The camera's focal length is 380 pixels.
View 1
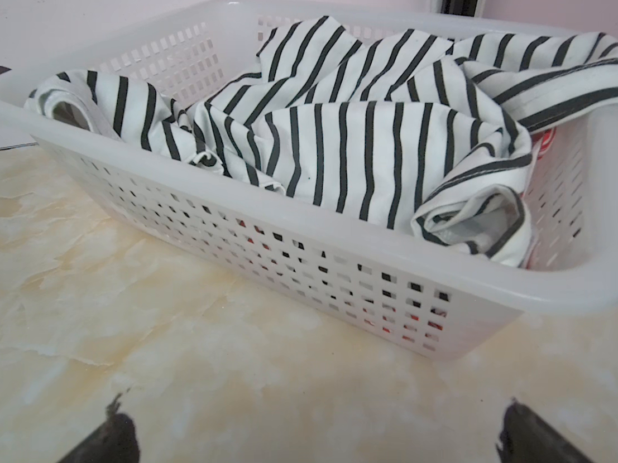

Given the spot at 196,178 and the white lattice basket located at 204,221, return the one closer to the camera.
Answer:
the spot at 196,178
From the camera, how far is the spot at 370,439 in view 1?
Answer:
18.1 cm
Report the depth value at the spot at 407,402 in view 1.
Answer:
19.2 cm
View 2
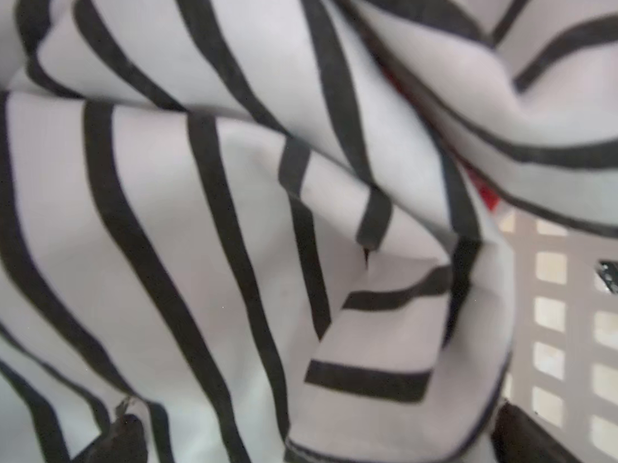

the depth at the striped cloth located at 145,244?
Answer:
7.9 cm
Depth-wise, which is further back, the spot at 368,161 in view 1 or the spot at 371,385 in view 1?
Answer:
the spot at 368,161 in view 1
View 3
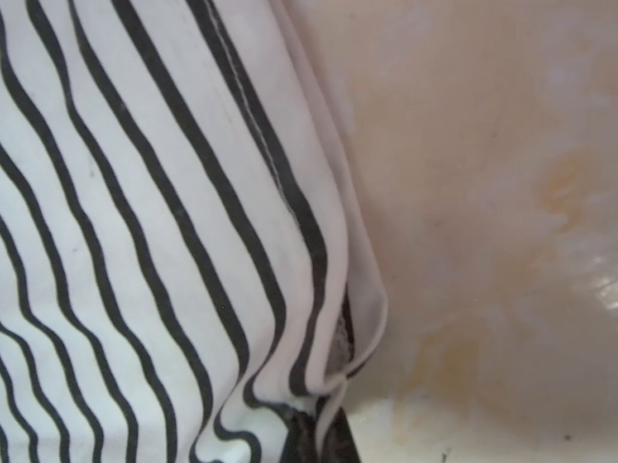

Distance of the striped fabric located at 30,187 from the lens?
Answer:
11.8 cm
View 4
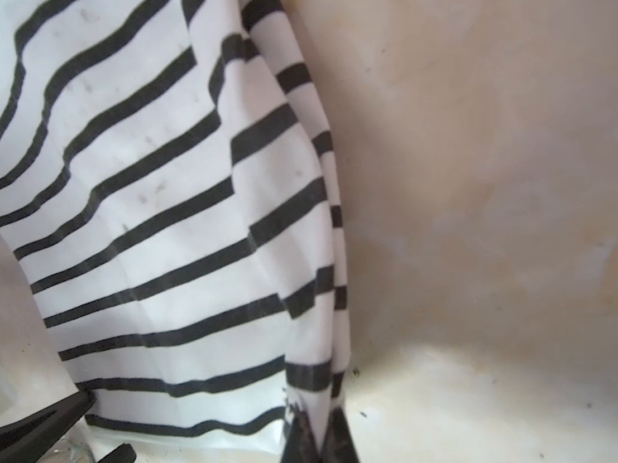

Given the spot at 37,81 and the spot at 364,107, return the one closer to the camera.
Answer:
the spot at 364,107
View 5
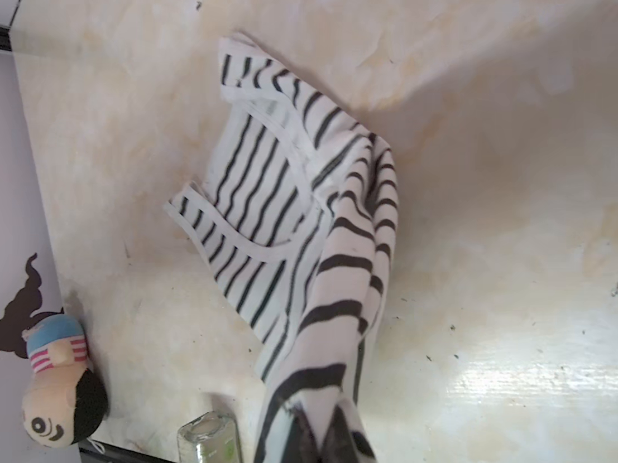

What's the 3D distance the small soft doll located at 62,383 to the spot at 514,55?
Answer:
63.4 cm
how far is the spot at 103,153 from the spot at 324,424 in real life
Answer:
50.6 cm
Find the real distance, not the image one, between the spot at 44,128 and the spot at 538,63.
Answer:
71.6 cm
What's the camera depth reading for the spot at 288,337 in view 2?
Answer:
9.9 cm
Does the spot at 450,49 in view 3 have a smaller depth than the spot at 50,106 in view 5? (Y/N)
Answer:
Y
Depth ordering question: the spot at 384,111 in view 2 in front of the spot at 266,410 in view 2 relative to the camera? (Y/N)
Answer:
Y
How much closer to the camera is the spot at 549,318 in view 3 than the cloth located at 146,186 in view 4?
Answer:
4.6 cm
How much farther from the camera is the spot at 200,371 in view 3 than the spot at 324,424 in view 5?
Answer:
3.3 cm
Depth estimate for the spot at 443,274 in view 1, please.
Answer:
11.3 cm
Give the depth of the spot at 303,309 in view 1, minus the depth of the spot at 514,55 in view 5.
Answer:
5.6 cm
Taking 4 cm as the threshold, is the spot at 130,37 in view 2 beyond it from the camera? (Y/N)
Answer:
Y
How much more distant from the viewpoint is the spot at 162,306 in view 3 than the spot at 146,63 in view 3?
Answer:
2.4 cm
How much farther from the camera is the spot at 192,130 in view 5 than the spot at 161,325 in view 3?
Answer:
24.3 cm
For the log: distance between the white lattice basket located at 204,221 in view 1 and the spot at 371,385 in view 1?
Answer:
12.0 cm
